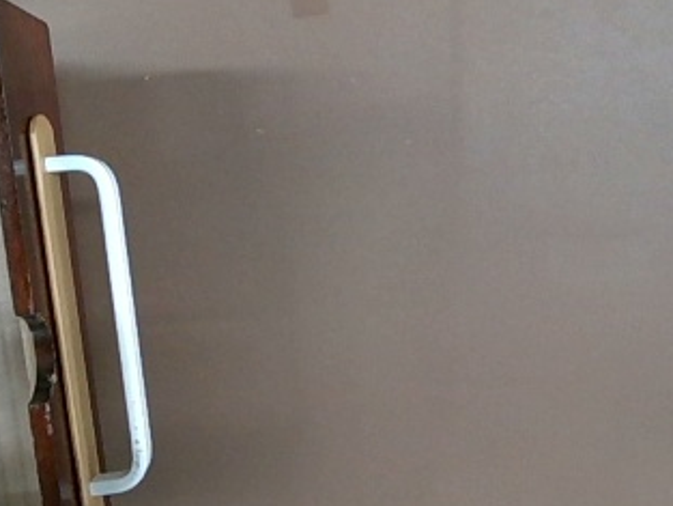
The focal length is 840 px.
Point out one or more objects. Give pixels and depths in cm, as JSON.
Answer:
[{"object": "pale wood strip", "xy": [65, 317], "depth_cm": 40.7}]

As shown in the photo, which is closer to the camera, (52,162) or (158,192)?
(52,162)

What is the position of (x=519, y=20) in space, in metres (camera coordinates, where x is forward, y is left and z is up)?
(0.543, -0.119, 0.151)

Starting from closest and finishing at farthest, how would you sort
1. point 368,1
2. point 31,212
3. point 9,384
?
point 31,212, point 9,384, point 368,1

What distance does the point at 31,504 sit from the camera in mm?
428

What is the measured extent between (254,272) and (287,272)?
2.2cm

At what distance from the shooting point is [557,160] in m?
0.553

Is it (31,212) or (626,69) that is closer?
(31,212)

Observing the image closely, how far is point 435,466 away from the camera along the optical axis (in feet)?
1.897

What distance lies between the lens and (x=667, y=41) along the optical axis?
544mm

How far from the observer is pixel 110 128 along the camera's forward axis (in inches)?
21.66

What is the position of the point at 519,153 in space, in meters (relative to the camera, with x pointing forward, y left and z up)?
(0.553, -0.121, 0.065)

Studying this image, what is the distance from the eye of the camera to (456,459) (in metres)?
0.577

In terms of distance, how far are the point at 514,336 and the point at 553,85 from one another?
6.67 inches

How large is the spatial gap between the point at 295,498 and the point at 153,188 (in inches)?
9.25

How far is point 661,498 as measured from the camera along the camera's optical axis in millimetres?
581

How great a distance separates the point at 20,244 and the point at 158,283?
18.6 cm

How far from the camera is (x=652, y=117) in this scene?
0.550 metres
